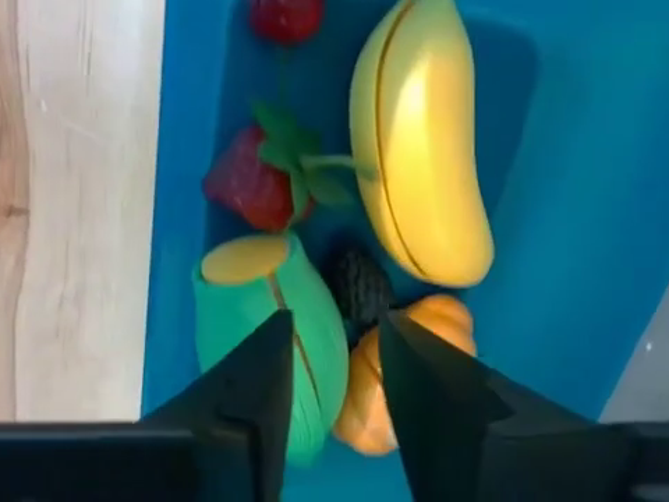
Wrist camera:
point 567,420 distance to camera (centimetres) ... 6.0
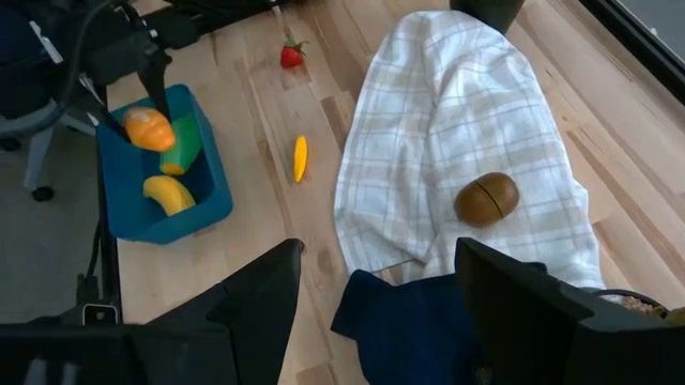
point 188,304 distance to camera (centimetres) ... 6.4
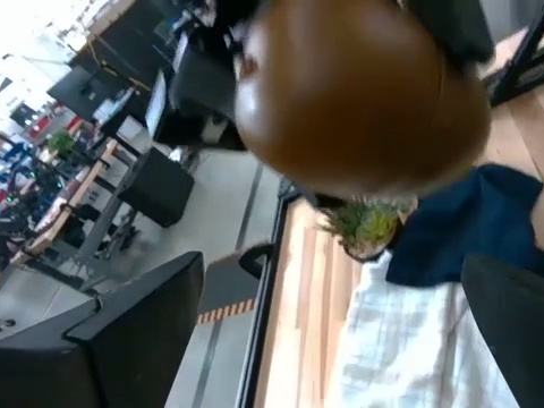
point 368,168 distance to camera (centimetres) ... 7.9
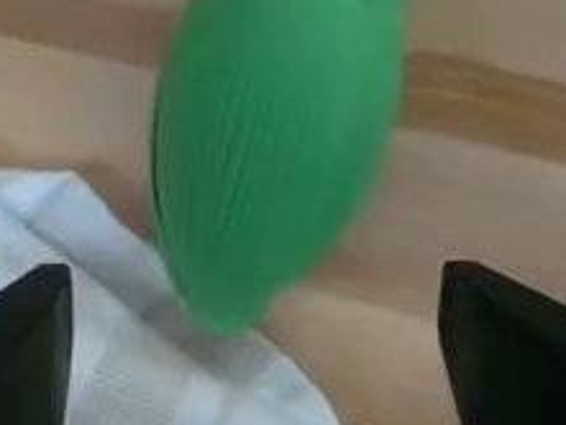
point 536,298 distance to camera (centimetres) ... 9.7
